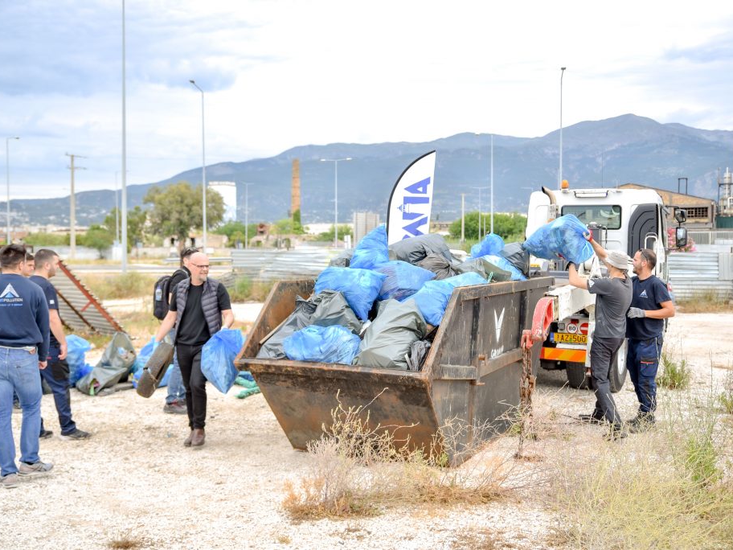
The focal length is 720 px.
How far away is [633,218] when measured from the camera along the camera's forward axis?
10025 millimetres

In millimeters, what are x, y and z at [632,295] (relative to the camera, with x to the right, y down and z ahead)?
(2453, 190, 6656)

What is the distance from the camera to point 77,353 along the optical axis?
8.77m

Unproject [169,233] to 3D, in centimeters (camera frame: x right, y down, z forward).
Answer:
(-1975, -414, 7191)

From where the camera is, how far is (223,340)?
612cm

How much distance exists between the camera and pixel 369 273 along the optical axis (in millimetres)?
6024

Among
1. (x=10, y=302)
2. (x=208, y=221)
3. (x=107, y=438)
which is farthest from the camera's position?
(x=208, y=221)

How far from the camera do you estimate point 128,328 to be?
13566 millimetres

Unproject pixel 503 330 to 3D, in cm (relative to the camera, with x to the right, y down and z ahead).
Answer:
(116, 47, 612)

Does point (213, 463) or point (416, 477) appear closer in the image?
point (416, 477)

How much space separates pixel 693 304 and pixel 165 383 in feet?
48.8

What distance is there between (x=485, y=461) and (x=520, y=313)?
5.14 ft

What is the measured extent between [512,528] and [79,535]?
2.65 m

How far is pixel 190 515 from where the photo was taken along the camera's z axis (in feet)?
15.6

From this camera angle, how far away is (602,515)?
13.2ft

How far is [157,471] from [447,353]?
8.42ft

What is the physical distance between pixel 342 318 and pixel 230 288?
16034 millimetres

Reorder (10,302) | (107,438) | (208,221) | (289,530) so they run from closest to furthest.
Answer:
(289,530) < (10,302) < (107,438) < (208,221)

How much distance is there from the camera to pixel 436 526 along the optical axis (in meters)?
4.44

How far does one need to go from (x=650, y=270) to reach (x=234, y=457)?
14.0 feet

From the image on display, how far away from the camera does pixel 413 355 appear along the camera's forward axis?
5.19 metres

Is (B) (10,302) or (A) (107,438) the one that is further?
(A) (107,438)

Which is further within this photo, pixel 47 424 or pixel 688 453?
pixel 47 424
